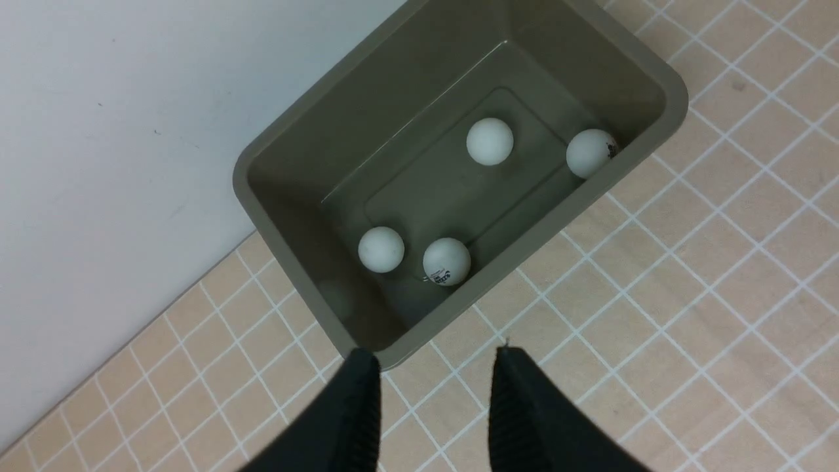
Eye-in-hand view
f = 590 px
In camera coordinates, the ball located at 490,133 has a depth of 0.50 metres.
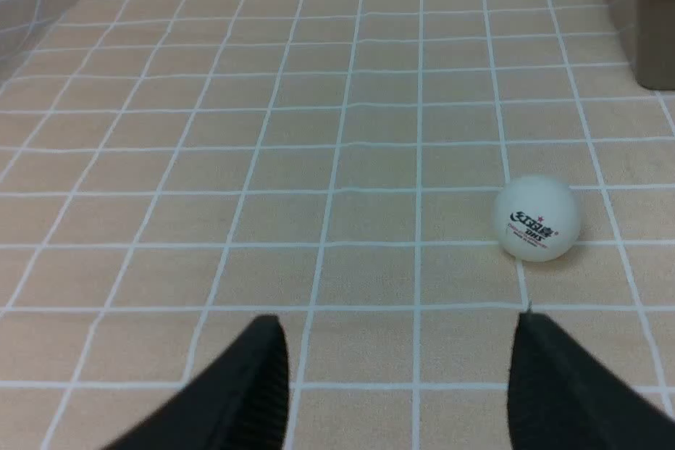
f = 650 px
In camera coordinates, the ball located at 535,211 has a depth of 0.29 metres.
